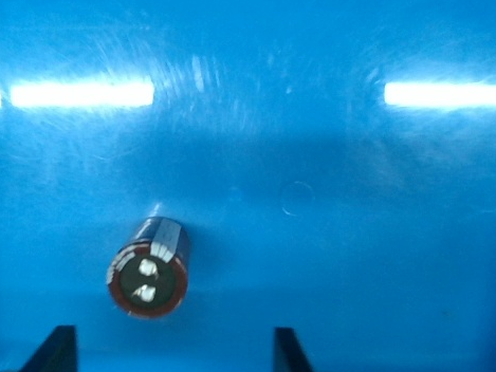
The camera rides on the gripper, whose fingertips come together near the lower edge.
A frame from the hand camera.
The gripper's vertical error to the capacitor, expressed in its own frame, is 0.04 metres up.
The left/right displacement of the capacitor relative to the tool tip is 0.01 metres left.
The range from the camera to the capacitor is 0.15 metres.
